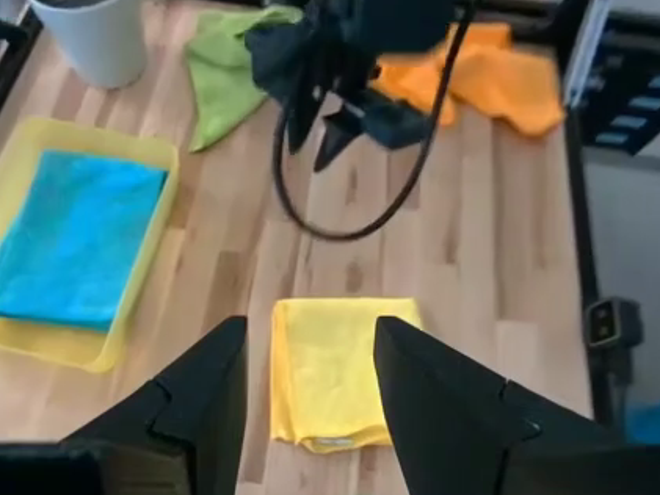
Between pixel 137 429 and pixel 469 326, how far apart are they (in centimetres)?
54.2

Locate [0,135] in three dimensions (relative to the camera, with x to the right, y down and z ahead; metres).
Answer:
(-0.414, -0.142, 0.595)

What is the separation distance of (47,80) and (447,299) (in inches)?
22.91

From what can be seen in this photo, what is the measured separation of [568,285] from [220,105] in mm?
473

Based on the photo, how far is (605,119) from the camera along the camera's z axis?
0.88 m

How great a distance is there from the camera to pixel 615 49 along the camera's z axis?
30.40 inches

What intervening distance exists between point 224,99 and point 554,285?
1.511 ft

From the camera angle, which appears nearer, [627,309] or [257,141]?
[627,309]

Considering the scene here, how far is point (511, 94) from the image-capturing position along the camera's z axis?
27.27 inches

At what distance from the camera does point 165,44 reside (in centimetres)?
69.4

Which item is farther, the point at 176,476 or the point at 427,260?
the point at 427,260

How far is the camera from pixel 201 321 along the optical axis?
52.9 cm

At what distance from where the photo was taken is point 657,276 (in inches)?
64.27

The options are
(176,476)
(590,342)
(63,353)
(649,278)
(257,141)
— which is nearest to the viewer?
(176,476)

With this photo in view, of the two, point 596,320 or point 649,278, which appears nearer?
point 596,320

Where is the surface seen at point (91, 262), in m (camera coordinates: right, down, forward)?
(-0.256, 0.016, 0.521)

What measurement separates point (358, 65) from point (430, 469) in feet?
1.10

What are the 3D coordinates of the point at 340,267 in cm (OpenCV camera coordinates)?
(1.1, 2.2, 57.9)

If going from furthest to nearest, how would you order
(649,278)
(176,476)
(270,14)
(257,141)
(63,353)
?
1. (649,278)
2. (270,14)
3. (257,141)
4. (63,353)
5. (176,476)

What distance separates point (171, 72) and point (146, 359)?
1.288 feet

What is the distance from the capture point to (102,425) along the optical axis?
0.193 feet

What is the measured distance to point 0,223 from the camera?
0.54m

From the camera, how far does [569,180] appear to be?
0.67m
